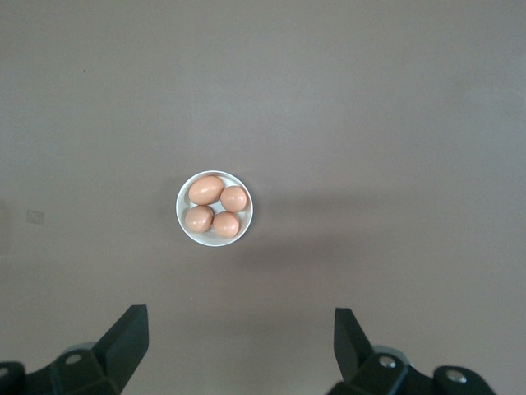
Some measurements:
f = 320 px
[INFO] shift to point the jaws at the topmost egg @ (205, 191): left by 7.8 cm and up by 3.3 cm
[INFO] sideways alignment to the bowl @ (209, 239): left by 7.5 cm
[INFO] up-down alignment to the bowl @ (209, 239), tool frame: down by 4.4 cm
